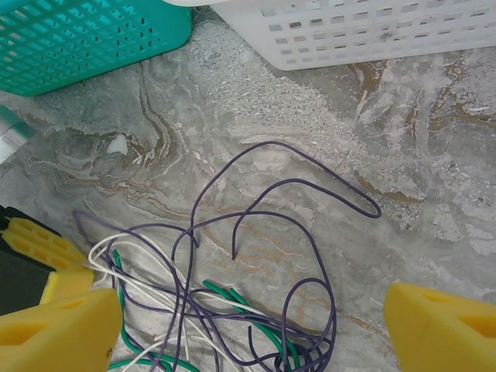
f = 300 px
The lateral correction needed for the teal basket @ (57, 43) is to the left.
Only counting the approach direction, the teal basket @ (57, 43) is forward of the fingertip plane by 7 inches.
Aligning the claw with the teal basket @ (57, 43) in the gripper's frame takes 6 inches to the left and 3 inches up.
